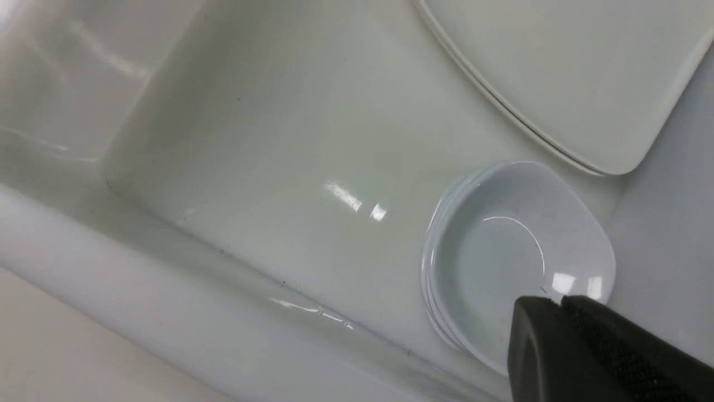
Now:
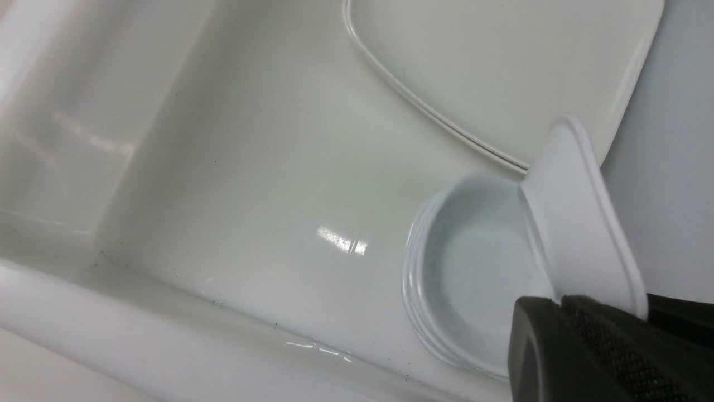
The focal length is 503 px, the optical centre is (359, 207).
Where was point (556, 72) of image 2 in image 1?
[610, 58]
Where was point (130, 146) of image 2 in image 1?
[147, 70]
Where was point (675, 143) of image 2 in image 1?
out of view
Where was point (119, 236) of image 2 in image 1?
[128, 168]
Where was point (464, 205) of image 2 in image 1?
[497, 187]
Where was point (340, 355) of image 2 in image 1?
[344, 322]
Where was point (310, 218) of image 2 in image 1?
[331, 177]
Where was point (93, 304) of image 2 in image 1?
[110, 253]
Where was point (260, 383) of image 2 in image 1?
[281, 361]
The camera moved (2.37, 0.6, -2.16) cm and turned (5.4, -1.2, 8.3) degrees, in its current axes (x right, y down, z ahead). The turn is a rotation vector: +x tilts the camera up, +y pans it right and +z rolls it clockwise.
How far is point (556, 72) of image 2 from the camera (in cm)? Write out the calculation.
Match in image 1: (610, 58)
Lens distortion: small
With the camera's turn undone = (610, 58) rotated by (-5.4, 1.2, -8.3) degrees = (596, 72)
Disparity in x = 596 - 556 = 40 px
Pixels from centre = 596 - 359 = 237 px
Depth = (focal length * move right - pixels from centre * move ahead) / disparity = (503 * 2.37 - 237 * (-2.16)) / 40 = (1192.11 - (-511.92)) / 40 = 1704.03 / 40 = 42.6 cm
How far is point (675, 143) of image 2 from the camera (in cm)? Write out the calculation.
Match in image 1: out of view, so can't triangulate
Depth: about 36.9 cm
